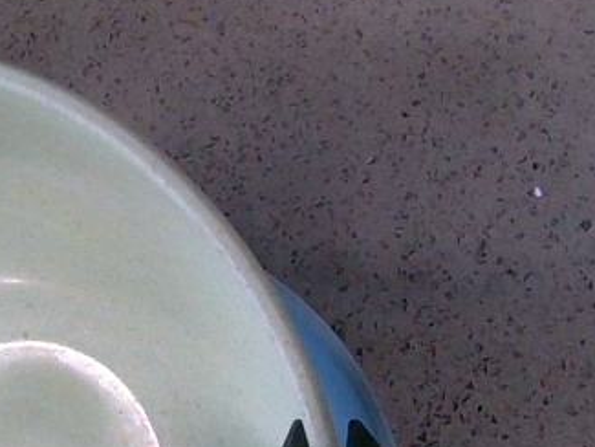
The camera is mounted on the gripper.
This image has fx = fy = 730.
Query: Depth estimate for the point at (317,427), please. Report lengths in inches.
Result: Along the camera's viewing axis, the point at (317,427) is 3in out.
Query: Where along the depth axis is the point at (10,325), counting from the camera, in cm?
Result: The point at (10,325) lies at roughly 14cm from the camera.
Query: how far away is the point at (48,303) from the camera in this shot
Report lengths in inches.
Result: The point at (48,303) is at a depth of 5in.
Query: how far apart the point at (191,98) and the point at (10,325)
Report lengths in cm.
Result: The segment joining the point at (191,98) and the point at (10,325) has a length of 11cm.
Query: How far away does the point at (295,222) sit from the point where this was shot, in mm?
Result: The point at (295,222) has a depth from the camera of 211mm.
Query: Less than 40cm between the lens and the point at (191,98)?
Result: yes
